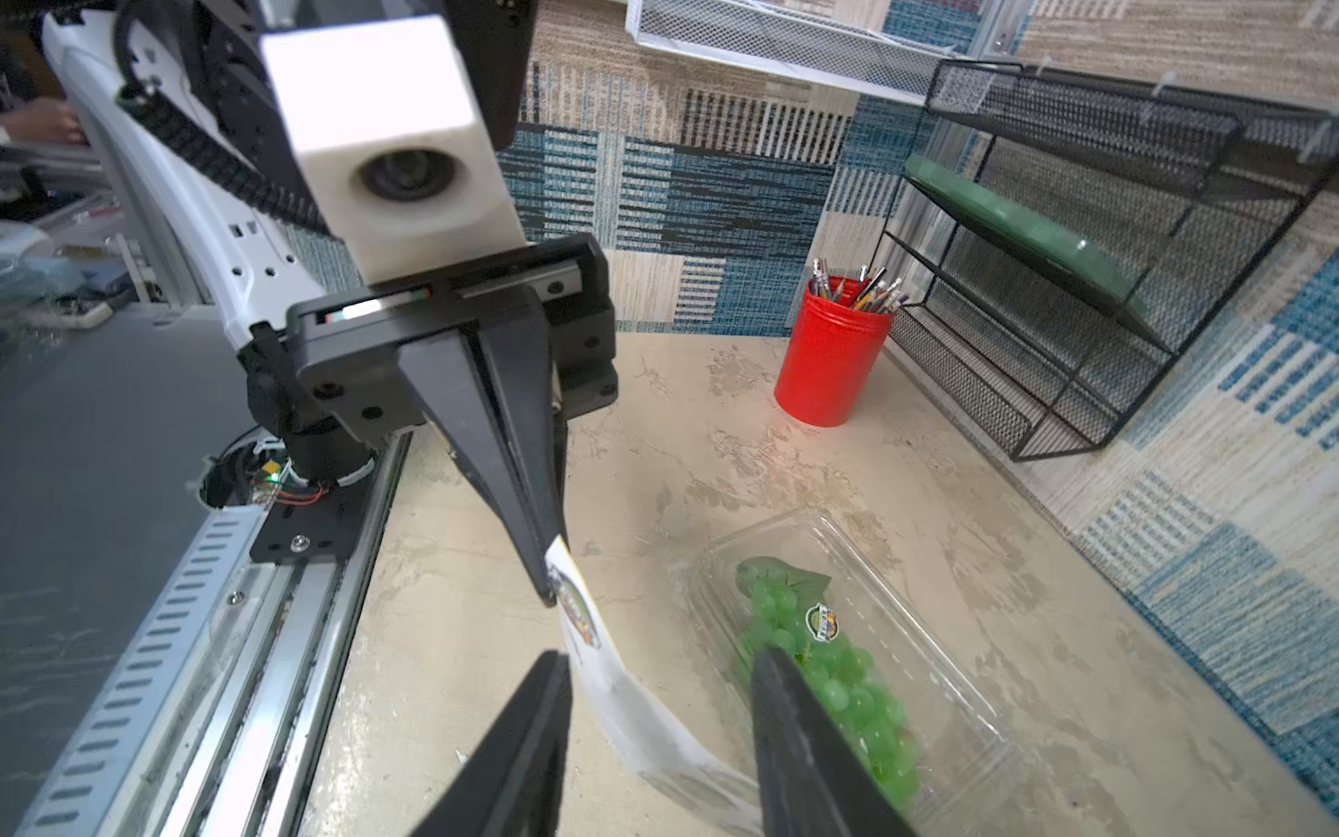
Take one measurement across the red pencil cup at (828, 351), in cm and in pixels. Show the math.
Physical span ≈ 10.3 cm
Edges: (791, 339), (872, 365)
Span in pixels = √((872 − 791)² + (365 − 339)²) = 85 px
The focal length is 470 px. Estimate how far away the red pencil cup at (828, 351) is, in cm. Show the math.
Distance = focal length × physical span / span in pixels = 470 × 10.3 / 85 = 57.0 cm
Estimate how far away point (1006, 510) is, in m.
0.558
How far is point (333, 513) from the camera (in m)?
0.412
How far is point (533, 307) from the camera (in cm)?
16.4
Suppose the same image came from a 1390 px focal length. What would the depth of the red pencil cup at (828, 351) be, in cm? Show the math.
Distance = focal length × physical span / span in pixels = 1390 × 10.3 / 85 = 168.4 cm
